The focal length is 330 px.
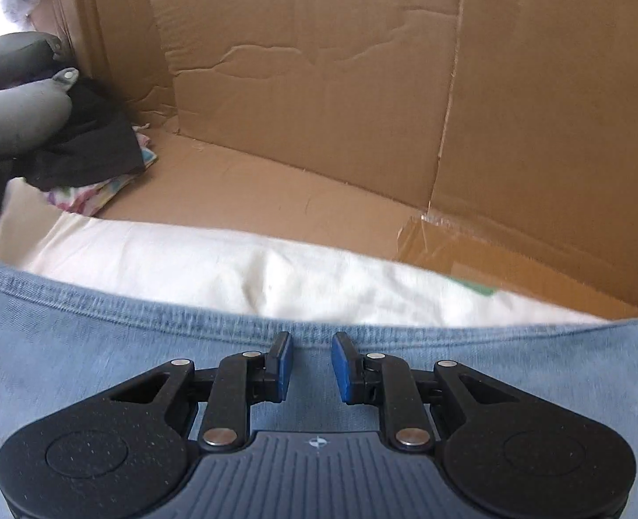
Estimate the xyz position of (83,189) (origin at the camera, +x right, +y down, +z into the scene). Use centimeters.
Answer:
(-22.4, -6.6, 24.7)

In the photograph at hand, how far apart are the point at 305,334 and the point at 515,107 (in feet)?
0.633

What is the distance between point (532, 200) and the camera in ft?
0.677

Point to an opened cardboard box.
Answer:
(323,74)

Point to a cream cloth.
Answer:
(235, 269)

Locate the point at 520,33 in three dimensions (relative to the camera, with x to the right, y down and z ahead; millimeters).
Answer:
(124, -138, 135)

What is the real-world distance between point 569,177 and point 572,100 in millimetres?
58

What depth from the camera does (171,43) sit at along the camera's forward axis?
26.6cm

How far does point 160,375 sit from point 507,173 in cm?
24.1

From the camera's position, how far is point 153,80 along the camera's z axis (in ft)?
1.031

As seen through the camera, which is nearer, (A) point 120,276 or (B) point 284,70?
(A) point 120,276

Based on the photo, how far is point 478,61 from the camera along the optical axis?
16.4 cm

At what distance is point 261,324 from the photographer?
5.66 inches

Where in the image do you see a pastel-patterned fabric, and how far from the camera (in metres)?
(89,196), 0.254 metres

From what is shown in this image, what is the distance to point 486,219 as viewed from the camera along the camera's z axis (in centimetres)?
24.0

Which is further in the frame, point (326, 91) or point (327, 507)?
point (326, 91)

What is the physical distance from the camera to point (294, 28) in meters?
0.208

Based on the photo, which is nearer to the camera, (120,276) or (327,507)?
(327,507)

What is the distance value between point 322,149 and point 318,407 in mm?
223

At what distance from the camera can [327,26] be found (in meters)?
0.197
